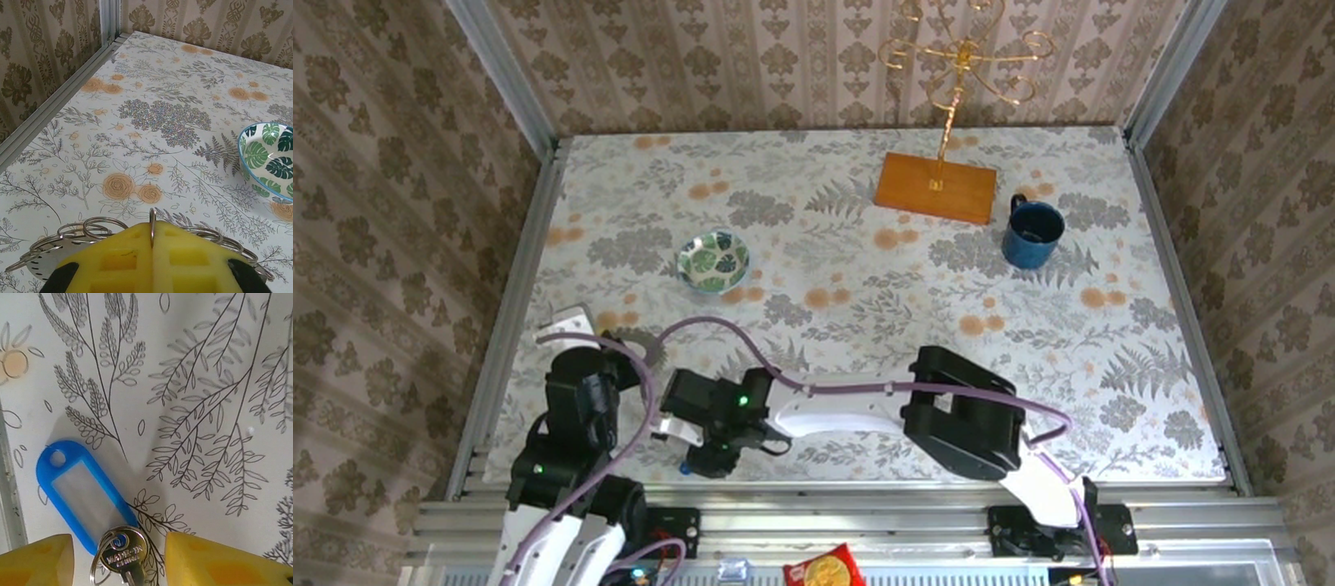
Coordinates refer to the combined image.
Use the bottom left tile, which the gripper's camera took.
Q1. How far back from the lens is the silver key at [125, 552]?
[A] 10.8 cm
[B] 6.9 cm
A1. [A]

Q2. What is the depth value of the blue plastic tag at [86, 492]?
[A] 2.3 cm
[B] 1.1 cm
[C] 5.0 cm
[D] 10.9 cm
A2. [D]

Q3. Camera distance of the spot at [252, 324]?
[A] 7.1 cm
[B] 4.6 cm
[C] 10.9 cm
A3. [C]

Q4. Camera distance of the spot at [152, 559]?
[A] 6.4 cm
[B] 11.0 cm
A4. [B]

